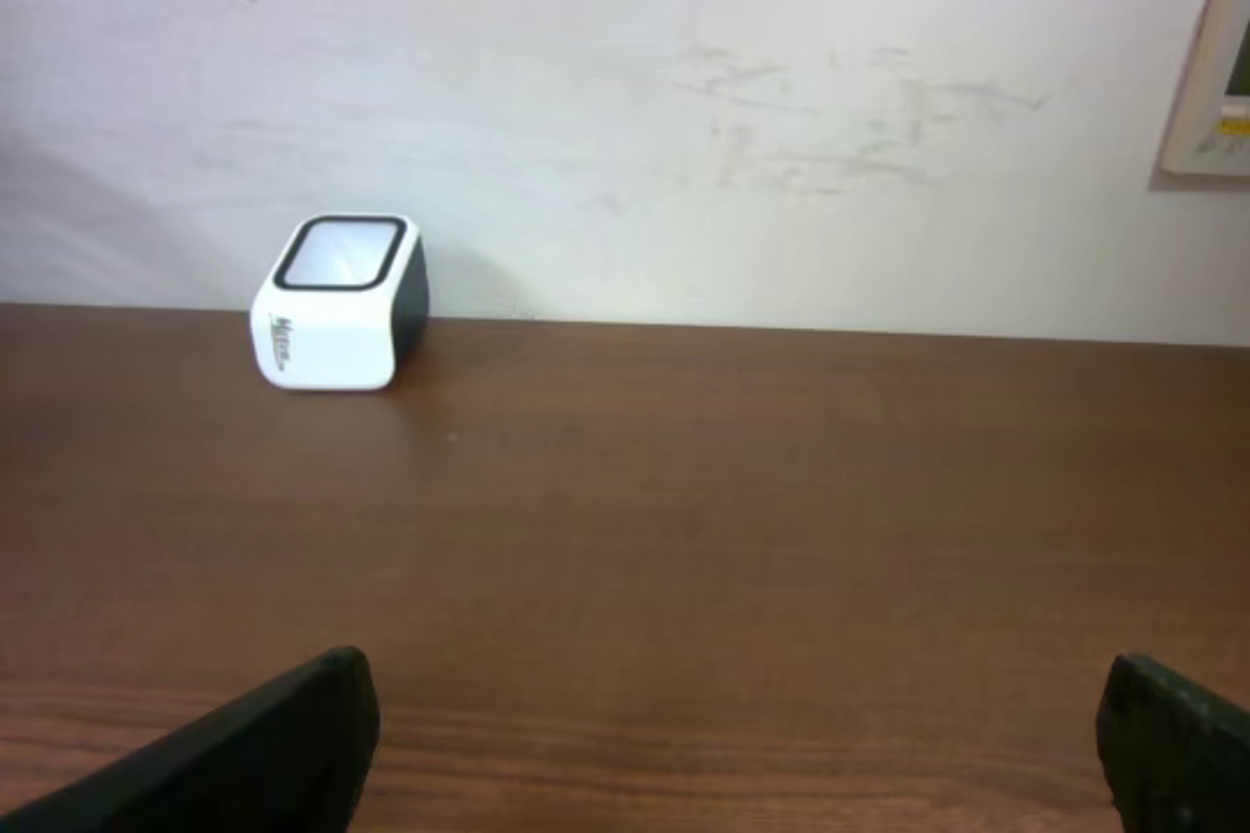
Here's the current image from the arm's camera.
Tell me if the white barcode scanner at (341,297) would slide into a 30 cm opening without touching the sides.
Yes.
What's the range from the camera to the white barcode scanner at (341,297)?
~49.1 cm.
